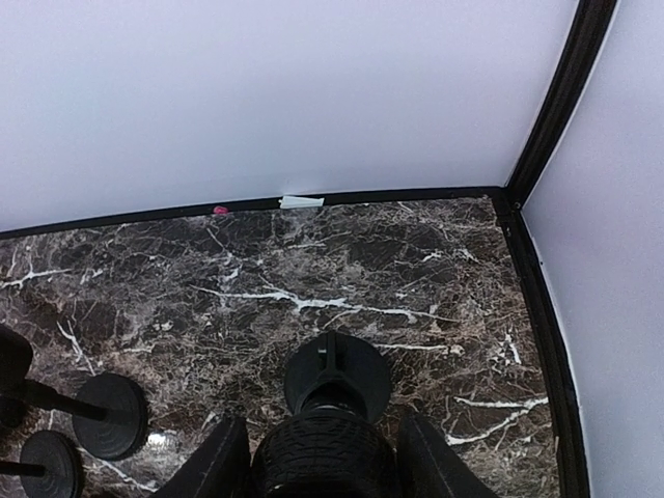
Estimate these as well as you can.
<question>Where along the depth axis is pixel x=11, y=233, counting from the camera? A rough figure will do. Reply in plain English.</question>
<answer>Roughly 528 mm.</answer>
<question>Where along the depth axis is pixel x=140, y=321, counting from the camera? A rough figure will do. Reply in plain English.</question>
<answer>Roughly 411 mm.</answer>
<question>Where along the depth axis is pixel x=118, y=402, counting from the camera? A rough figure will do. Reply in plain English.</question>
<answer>Roughly 341 mm.</answer>
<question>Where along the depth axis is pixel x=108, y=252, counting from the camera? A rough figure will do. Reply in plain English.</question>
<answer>Roughly 472 mm.</answer>
